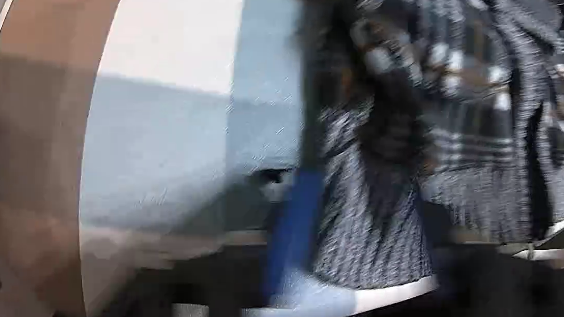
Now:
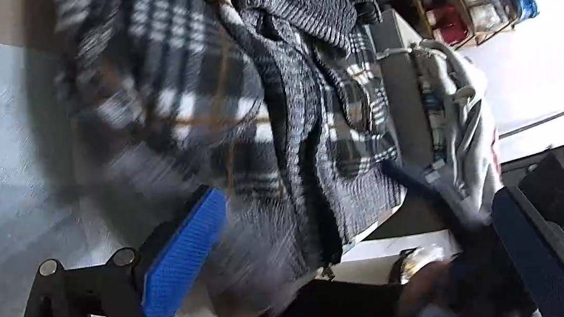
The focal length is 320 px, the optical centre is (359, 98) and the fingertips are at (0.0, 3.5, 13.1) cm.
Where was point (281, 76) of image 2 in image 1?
[516, 54]
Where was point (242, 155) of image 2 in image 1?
[483, 119]
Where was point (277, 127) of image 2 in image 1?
[513, 99]
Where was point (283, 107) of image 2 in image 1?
[517, 82]
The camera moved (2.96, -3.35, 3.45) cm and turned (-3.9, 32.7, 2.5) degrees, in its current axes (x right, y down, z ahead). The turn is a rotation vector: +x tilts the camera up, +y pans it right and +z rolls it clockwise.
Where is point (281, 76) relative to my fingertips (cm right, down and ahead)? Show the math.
Match in image 1: (516, 54)
Lens distortion: too large to triangulate
Estimated depth ≈ 18.7 cm
Right of the camera = (x - centre x) × depth / focal length = (281 - 359) × 18.7 / 320 = -4.6 cm
Down from the camera = (y - centre y) × depth / focal length = (76 - 98) × 18.7 / 320 = -1.3 cm
From the fingertips = (right, down, depth) - fingertips = (-4.6, -1.3, 18.7) - (0.0, 3.5, 13.1) = (-4.6, -4.8, 5.6) cm
Would the fingertips close on that exact spot? no
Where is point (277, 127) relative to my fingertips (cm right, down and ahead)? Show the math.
Match in image 1: (513, 99)
Lens distortion: noticeable, but triangulation still works here
Corrected for the turn = (513, 99) rotated by (3.9, -32.7, -2.5) degrees = (319, 75)
Shift in y = 75 - 127 = -52 px
Pixels from centre = 75 - 98 = -23 px
Depth = (focal length × move down - pixels from centre × move ahead) / shift = (320 × (-3.35) - (-23) × 3.45) / (-52) = (-1072 - (-79.35)) / (-52) = -992.65 / (-52) = 19.1 cm
Right of the camera = (x - centre x) × depth / focal length = (277 - 359) × 19.1 / 320 = -4.9 cm
Down from the camera = (y - centre y) × depth / focal length = (127 - 98) × 19.1 / 320 = 1.7 cm
From the fingertips = (right, down, depth) - fingertips = (-4.9, 1.7, 19.1) - (0.0, 3.5, 13.1) = (-4.9, -1.8, 6.0) cm
Would the fingertips close on that exact spot? no
